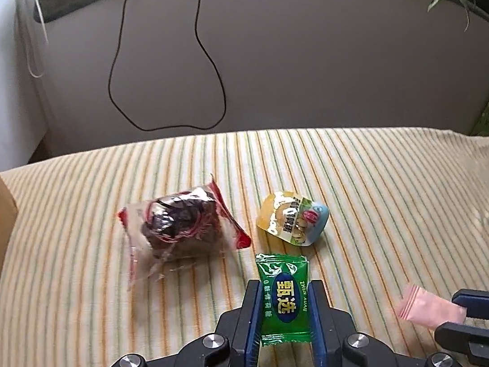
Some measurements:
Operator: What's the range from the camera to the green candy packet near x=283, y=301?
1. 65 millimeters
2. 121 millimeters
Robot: 2
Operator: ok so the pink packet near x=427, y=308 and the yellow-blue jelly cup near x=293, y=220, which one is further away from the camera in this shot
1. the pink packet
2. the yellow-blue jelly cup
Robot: 2
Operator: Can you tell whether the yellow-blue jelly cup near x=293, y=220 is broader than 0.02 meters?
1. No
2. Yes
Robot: 2
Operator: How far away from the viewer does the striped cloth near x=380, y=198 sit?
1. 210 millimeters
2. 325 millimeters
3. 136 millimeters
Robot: 1
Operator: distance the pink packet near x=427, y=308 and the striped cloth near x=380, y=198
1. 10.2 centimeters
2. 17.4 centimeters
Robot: 1
